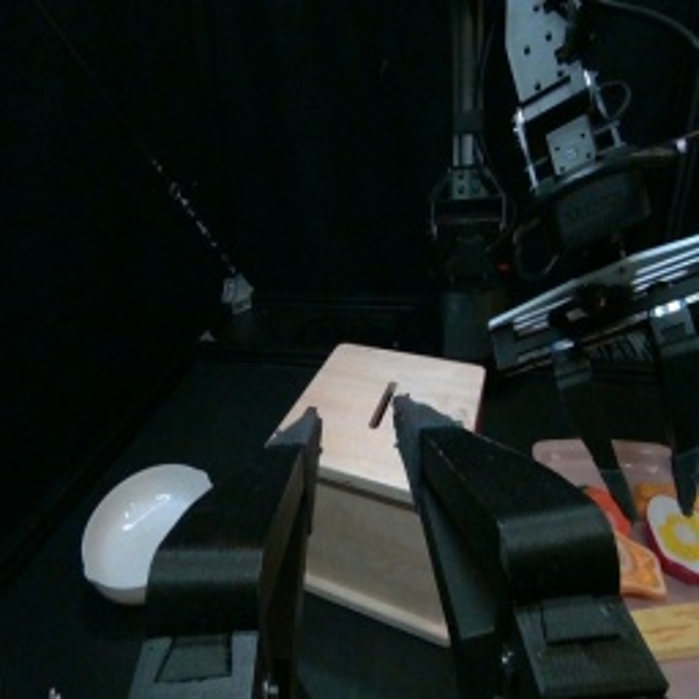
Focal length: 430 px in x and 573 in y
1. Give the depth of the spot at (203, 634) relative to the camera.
2.7 inches
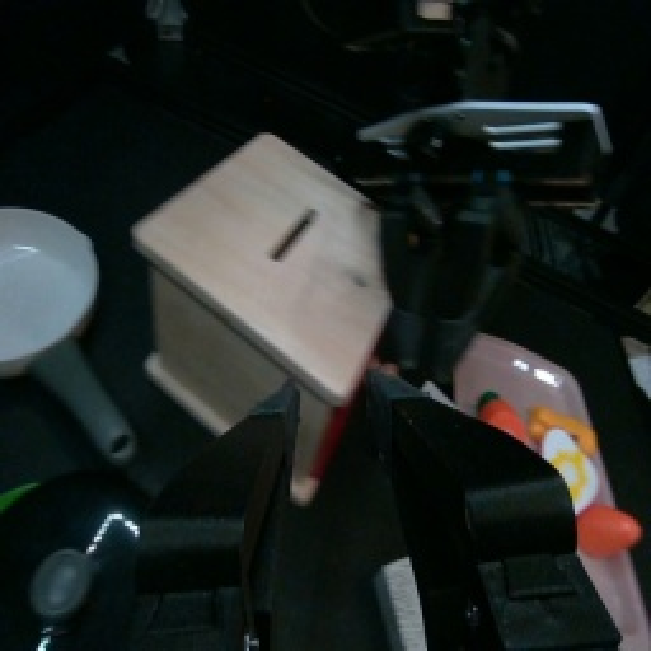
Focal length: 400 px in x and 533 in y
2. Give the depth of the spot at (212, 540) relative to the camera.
2.7 inches
